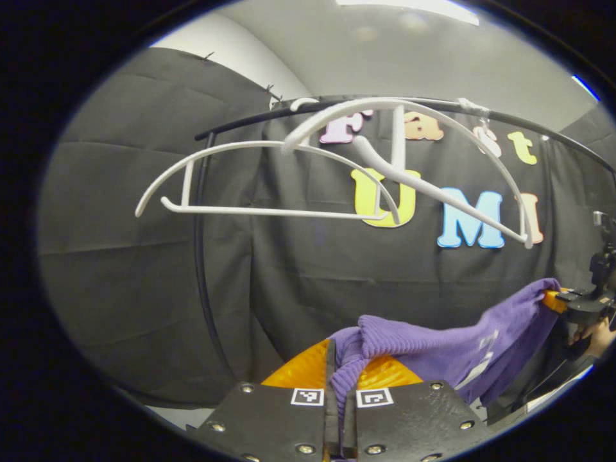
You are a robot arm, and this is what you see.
Estimate the camera's range to the point at (364, 123). Measure in cm. 84.3
What's the depth to the point at (469, 169)? Measure in cm. 68.2
What's the distance between the point at (239, 287) and the point at (364, 123)? Measure in cm. 107.1
the depth at the point at (298, 268)? Measure in cm. 87.2
Depth to the point at (163, 190), please. Measure in cm. 59.0
Pick the farther one: the point at (239, 287) or the point at (482, 199). point at (239, 287)
Distance from the point at (482, 199) to the point at (163, 190)? Measure in cm. 127.2
